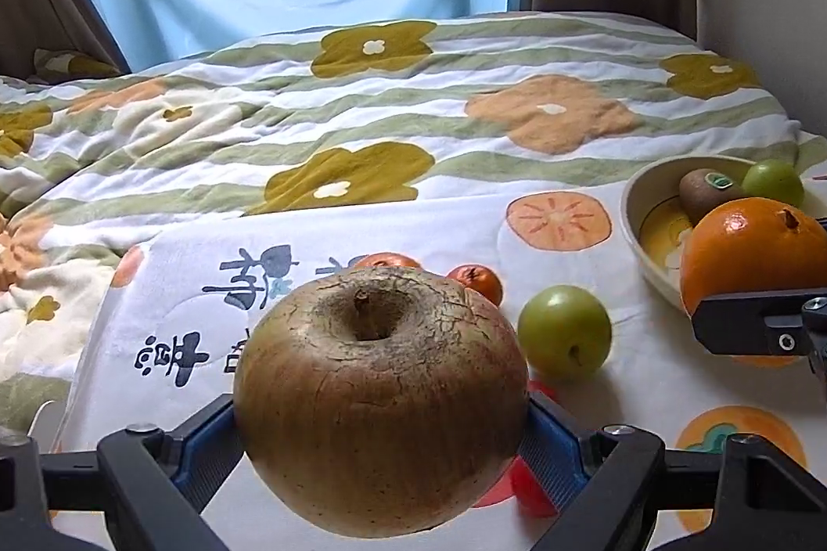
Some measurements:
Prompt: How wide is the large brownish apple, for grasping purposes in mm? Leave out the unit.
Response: 64

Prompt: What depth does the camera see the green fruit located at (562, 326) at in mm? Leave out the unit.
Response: 305

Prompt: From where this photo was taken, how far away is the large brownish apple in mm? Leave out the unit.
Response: 113

